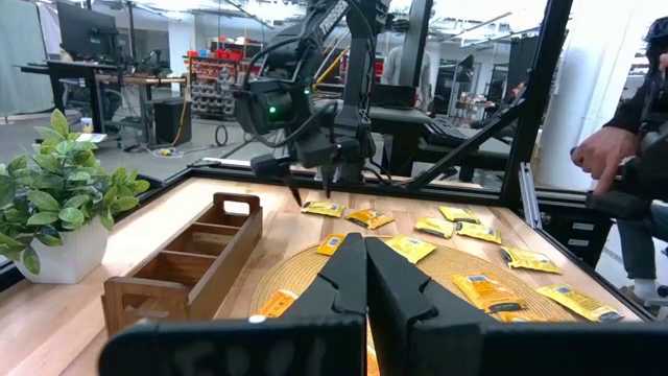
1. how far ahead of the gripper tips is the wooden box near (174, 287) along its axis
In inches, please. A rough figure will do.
6 in
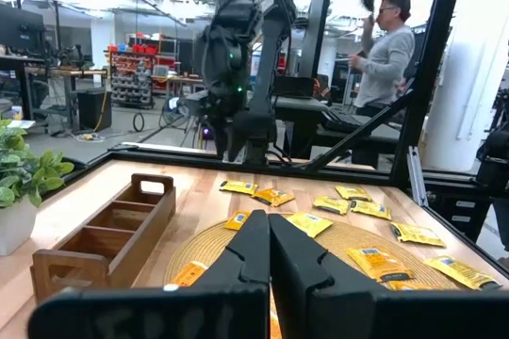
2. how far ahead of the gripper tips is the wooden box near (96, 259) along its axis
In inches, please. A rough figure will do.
6 in
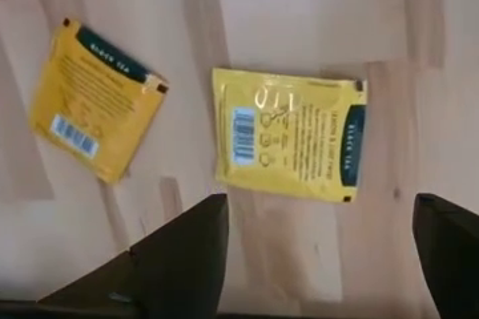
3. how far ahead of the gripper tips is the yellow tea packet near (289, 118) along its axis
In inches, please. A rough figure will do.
4 in
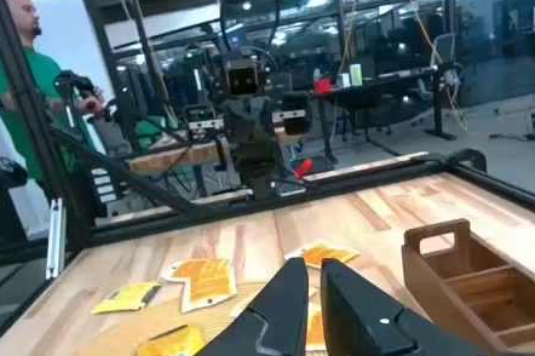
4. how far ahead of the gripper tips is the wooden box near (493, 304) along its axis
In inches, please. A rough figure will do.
8 in
